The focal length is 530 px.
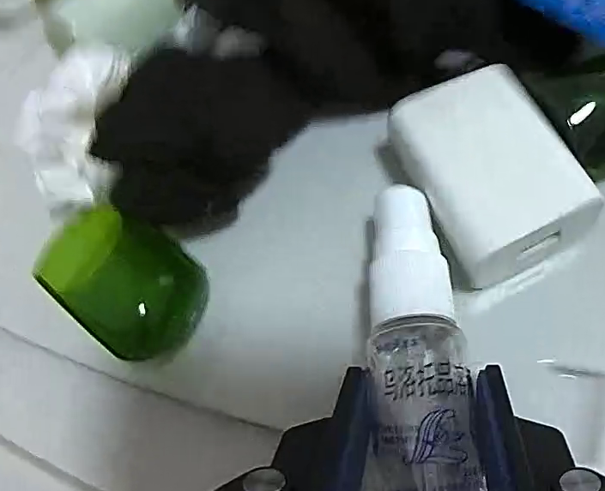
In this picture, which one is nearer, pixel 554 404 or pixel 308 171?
pixel 554 404

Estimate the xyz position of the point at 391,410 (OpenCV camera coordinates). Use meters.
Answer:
(0.017, 0.034, 0.103)

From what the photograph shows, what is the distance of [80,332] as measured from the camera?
0.516 ft

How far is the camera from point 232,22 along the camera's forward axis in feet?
0.480

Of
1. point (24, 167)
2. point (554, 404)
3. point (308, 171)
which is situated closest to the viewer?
point (554, 404)

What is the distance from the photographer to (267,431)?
0.133 meters

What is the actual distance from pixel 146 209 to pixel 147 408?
0.056 m

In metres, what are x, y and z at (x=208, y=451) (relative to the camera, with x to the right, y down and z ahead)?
(-0.027, 0.055, 0.135)

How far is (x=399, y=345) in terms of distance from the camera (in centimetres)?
10.7

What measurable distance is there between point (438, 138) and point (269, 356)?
0.074 m

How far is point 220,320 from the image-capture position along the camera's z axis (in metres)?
0.148

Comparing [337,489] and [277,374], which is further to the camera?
[277,374]

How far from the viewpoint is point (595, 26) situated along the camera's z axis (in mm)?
121

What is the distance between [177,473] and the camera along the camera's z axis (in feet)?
0.441

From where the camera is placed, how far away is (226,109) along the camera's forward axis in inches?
5.81

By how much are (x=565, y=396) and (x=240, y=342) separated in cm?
8.7

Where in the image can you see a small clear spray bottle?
(421, 350)

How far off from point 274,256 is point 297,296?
14 mm

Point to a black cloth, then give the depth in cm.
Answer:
(318, 41), 14.4 cm
